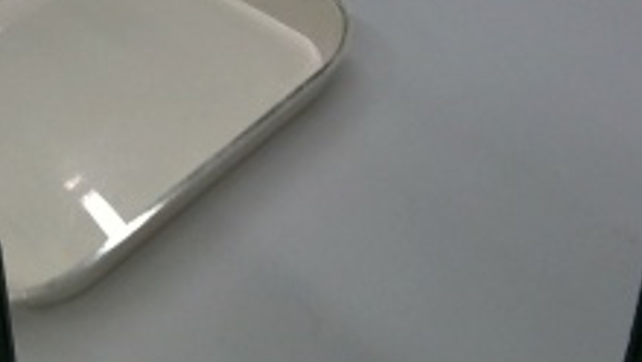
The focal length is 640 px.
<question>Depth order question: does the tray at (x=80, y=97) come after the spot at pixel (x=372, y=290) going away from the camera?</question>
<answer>yes</answer>
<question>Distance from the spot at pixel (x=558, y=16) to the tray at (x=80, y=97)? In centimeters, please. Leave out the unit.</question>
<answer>17.1</answer>
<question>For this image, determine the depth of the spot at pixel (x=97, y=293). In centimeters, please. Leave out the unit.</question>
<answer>17.0</answer>
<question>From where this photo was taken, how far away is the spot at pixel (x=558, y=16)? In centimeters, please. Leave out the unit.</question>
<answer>23.6</answer>
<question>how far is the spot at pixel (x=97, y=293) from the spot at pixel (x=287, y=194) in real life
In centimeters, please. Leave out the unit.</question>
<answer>6.2</answer>
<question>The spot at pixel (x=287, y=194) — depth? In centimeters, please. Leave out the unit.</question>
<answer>19.0</answer>
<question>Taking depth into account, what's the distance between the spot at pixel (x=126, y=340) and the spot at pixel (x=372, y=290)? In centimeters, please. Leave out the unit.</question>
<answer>6.7</answer>
